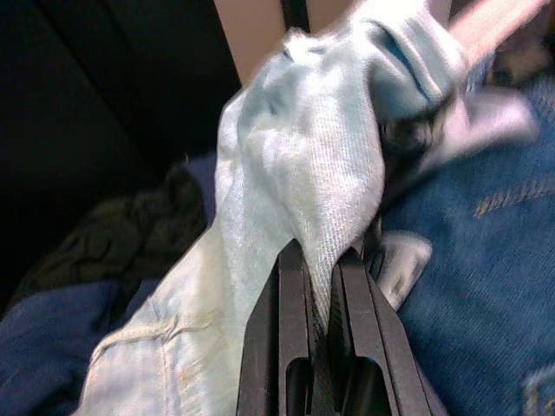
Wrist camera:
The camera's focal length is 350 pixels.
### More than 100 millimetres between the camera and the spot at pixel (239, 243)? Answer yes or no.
Yes.

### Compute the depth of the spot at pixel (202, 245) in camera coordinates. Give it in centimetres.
Around 26.9 centimetres.

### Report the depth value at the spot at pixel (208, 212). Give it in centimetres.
Around 29.8 centimetres.

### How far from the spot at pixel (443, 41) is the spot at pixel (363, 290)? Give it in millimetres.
Around 82 millimetres.

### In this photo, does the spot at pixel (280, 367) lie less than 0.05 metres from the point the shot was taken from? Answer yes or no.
No.

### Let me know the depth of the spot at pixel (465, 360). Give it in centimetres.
Around 11.3 centimetres.

